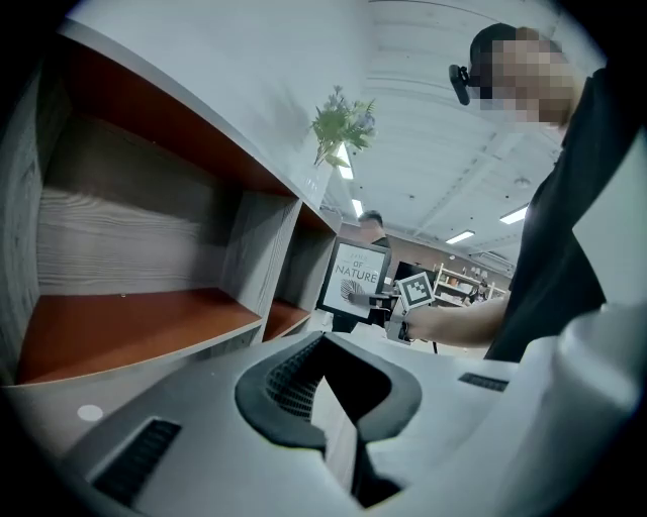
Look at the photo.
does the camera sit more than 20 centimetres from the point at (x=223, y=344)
Yes.
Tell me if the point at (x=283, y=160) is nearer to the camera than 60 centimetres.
Yes.
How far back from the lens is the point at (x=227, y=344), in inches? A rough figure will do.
The point at (x=227, y=344) sits about 10 inches away.
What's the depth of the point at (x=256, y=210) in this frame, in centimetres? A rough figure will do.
Roughly 25 centimetres from the viewpoint.
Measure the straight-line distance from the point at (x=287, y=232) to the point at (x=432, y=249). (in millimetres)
approx 4960 millimetres
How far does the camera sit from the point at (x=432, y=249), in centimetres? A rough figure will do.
I'd estimate 396 centimetres.
